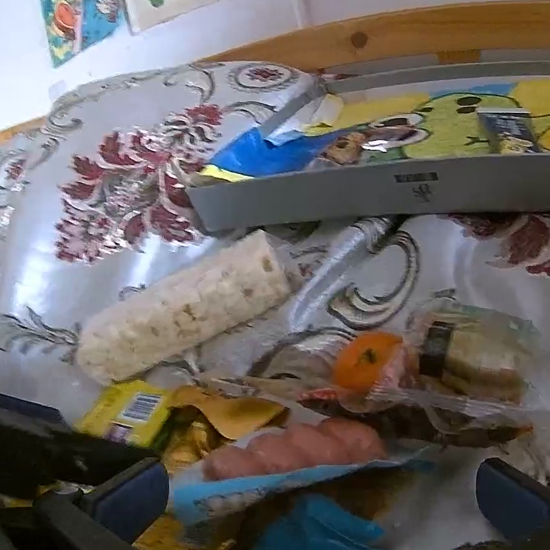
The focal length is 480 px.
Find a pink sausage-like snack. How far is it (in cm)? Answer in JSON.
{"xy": [296, 448], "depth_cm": 16.0}
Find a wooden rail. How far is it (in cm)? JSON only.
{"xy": [477, 28], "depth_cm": 39.2}
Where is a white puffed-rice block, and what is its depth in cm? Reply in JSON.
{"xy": [183, 308], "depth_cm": 23.6}
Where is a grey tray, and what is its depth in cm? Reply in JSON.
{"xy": [470, 199], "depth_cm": 23.4}
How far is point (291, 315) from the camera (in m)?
0.227
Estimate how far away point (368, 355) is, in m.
0.194
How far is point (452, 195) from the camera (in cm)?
23.7
